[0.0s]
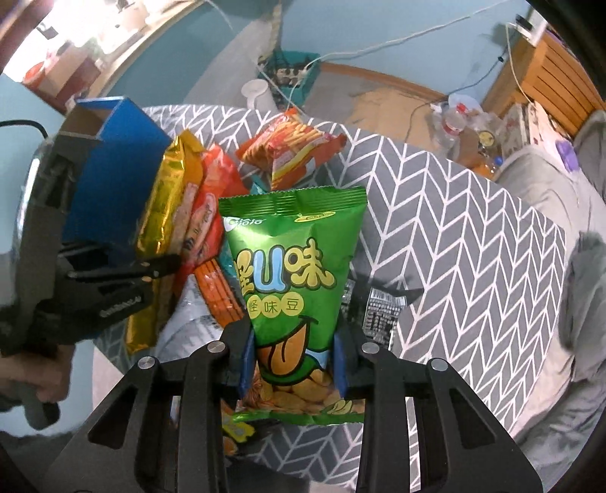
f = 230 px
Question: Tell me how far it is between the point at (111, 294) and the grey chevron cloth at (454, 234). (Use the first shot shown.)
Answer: About 27.9 cm.

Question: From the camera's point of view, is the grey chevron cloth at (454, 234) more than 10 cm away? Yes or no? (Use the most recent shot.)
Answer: Yes.

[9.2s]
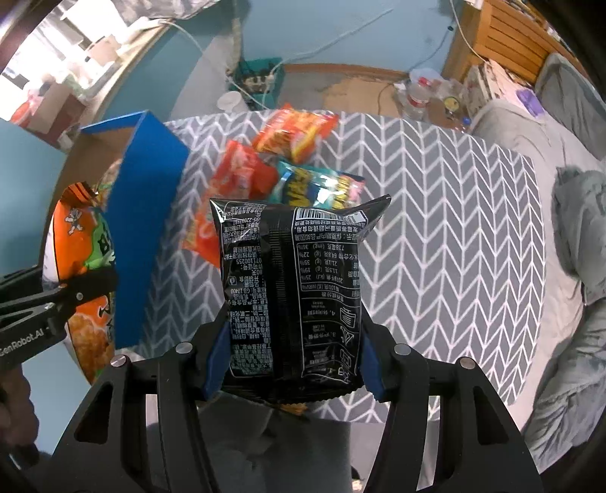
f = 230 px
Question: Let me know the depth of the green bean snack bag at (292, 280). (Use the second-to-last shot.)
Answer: About 9.4 cm.

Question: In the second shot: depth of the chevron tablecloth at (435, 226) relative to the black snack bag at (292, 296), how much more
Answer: About 14.3 cm.

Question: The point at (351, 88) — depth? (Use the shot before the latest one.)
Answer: About 103.1 cm.

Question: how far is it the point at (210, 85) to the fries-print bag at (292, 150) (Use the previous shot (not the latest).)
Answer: About 86.5 cm.

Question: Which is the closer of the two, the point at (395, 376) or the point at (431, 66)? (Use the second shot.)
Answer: The point at (395, 376).

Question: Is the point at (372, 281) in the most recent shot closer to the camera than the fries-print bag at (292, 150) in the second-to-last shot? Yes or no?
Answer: No.

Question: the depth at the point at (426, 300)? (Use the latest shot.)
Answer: About 22.4 cm.

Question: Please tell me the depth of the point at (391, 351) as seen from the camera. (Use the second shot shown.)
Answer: About 7.5 cm.

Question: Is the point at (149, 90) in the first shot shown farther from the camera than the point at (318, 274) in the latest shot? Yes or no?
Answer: Yes.

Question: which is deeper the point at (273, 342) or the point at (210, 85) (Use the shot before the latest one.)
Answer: The point at (210, 85).

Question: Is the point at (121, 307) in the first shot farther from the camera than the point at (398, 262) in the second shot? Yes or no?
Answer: No.

